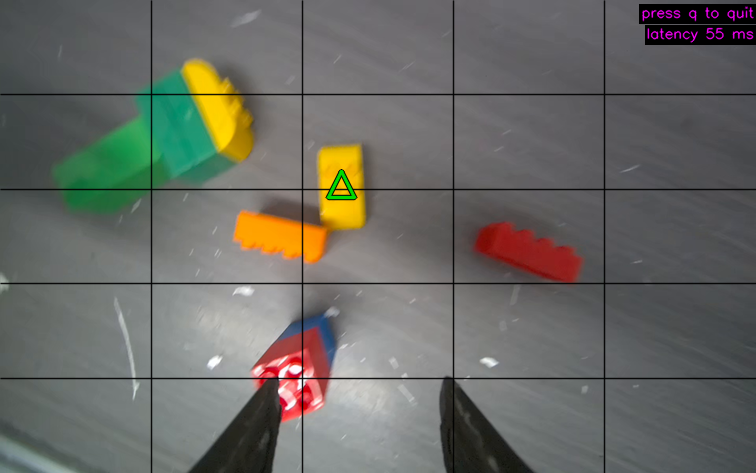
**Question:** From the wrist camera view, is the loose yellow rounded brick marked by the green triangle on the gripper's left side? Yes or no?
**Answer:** yes

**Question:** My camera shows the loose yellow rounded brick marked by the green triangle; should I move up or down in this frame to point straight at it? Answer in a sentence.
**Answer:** Head up to aim at the loose yellow rounded brick marked by the green triangle.

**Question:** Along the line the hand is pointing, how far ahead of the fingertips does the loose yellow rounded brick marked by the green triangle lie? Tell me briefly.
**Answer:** About 13.0 cm along the axis.

